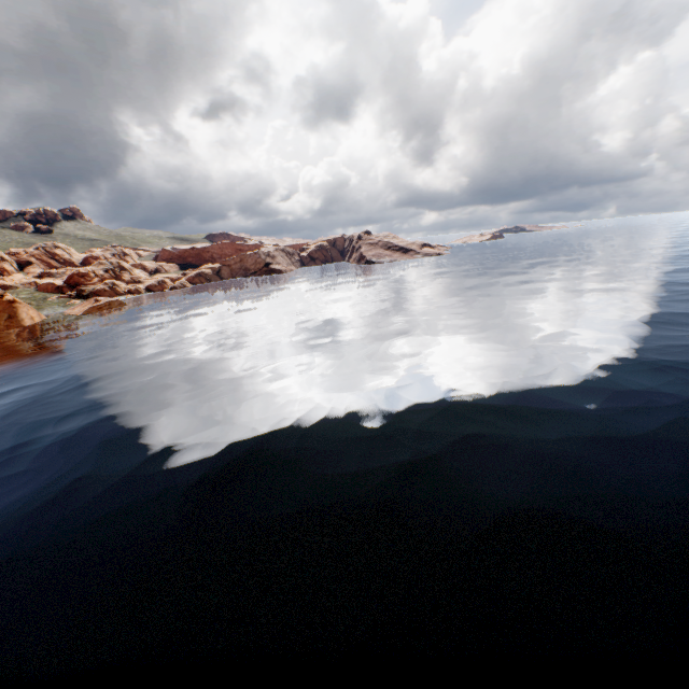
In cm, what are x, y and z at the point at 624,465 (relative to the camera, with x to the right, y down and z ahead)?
(981, 424, 1205)

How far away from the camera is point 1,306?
54844mm

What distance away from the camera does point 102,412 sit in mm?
20766

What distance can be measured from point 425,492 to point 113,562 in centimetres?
995

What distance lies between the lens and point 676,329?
960 inches

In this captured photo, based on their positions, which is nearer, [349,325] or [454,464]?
[454,464]

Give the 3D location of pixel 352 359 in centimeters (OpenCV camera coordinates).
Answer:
(60, 108, 2550)

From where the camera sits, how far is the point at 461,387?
19125mm

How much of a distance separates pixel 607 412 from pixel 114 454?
22596mm

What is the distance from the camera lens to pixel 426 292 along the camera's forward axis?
49.5 m

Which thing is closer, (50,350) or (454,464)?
(454,464)

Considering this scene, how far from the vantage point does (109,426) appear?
18906mm

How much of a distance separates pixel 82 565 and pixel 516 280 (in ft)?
182

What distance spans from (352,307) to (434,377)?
25.0 metres

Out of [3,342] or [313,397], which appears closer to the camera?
[313,397]

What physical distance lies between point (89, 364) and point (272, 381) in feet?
67.0

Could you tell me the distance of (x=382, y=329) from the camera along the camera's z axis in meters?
32.4

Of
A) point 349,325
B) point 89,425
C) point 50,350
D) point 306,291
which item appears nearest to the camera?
point 89,425

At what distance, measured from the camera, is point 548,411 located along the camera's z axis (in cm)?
1588

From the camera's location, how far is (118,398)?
22.7 metres

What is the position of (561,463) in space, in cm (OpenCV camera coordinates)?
(785, 431, 1247)

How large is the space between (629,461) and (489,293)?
34412 millimetres

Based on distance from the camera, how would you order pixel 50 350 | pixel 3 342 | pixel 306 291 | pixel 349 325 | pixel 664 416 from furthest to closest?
pixel 306 291, pixel 3 342, pixel 50 350, pixel 349 325, pixel 664 416
